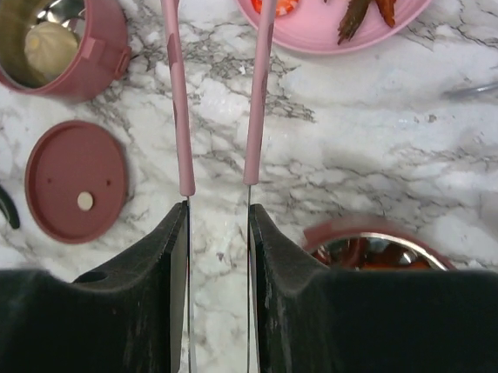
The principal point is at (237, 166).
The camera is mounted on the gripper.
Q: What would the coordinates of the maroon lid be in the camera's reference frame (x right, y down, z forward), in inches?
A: -7.6, 0.5, 16.0
